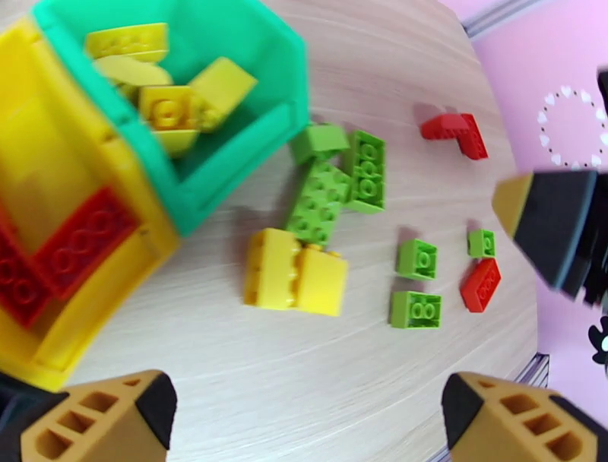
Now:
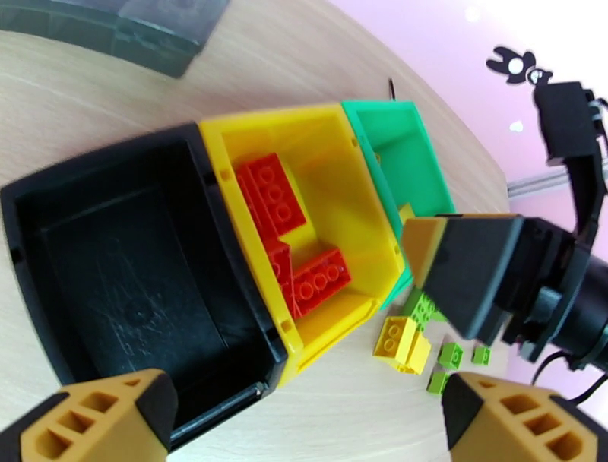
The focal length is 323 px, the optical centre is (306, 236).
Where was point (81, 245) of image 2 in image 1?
out of view
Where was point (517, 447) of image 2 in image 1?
on the gripper
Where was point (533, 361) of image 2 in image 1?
moved
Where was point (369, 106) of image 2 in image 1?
out of view
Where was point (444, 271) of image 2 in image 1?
moved
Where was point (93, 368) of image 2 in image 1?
out of view
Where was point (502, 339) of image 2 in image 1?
moved
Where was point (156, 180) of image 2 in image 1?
out of view
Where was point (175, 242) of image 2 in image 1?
out of view
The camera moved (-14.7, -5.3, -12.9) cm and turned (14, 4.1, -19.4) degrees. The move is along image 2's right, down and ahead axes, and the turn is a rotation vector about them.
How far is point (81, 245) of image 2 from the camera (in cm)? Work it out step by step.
In image 1: out of view, so can't triangulate
Depth by eye ≈ 17.5 cm
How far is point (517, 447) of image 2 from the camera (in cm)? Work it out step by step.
In image 1: it moves with the camera, so can't triangulate
Depth by eye ≈ 4.9 cm
